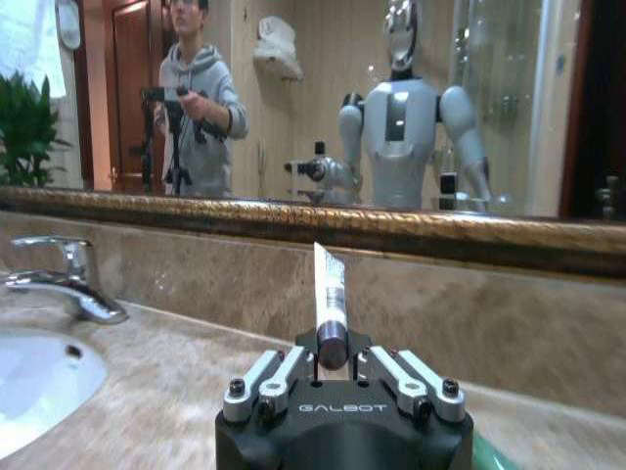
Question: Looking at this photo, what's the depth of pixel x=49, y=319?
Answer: 60.7cm

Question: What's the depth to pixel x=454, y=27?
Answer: 208.7cm

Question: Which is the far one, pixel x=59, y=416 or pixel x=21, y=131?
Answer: pixel x=21, y=131

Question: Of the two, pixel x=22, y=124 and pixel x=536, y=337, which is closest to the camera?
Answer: pixel x=536, y=337

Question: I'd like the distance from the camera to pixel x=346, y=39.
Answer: 258.3cm

